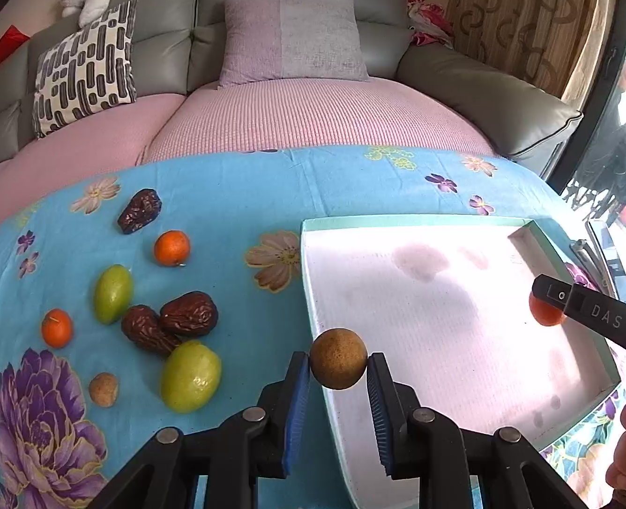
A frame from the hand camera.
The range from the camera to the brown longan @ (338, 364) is 4 in.
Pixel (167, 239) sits 9 in from the camera.
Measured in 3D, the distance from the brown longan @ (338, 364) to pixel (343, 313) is 4 in.
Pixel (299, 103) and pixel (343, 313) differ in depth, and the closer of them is pixel (343, 313).
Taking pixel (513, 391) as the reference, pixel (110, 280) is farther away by 1 in.
